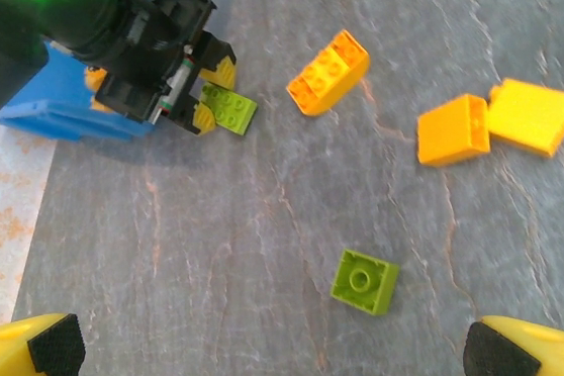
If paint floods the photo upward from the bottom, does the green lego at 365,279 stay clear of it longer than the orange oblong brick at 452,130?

No

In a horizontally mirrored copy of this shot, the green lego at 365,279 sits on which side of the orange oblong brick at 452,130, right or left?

Right

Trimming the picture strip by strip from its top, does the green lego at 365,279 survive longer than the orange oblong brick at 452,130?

Yes

